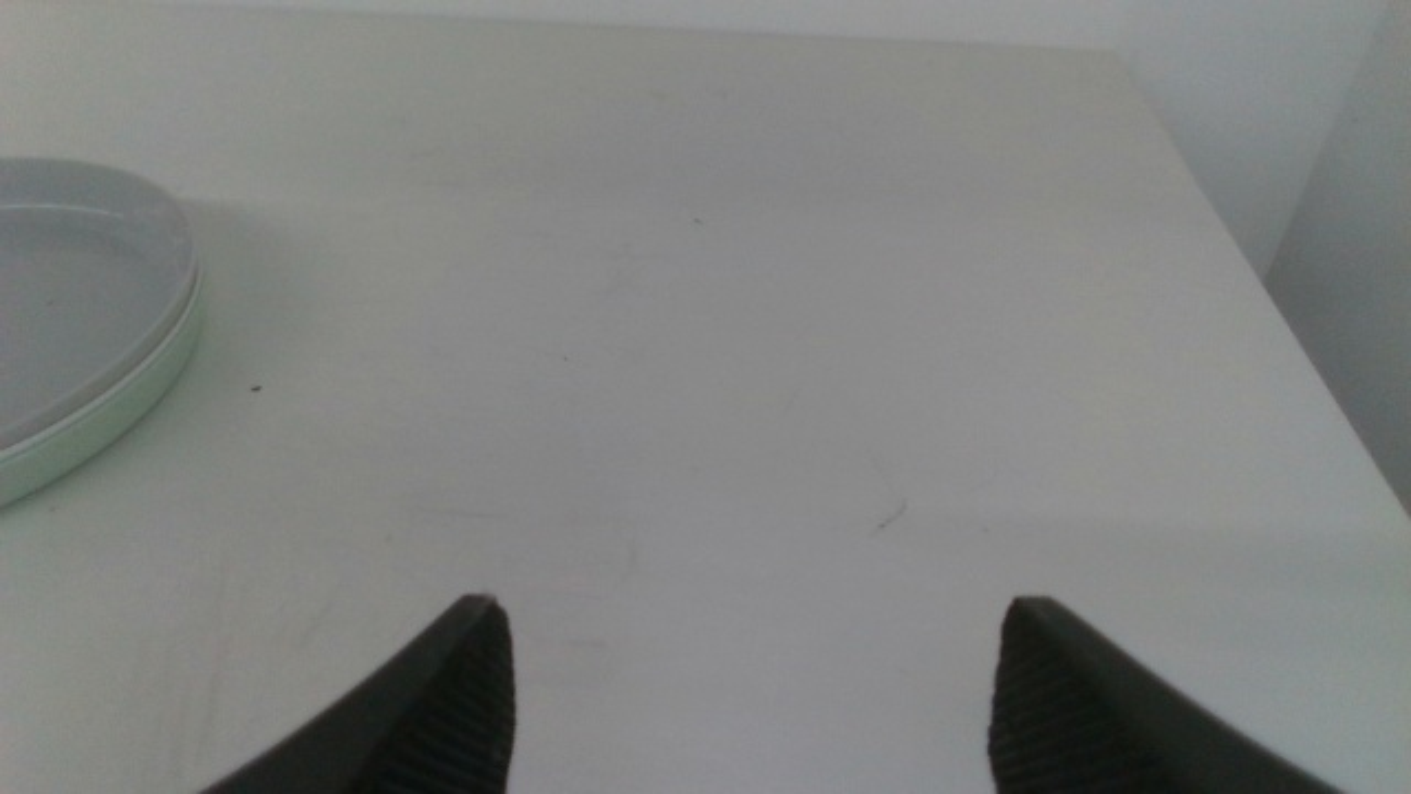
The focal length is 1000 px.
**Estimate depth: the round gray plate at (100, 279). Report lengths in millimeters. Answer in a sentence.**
I'd estimate 374 mm.

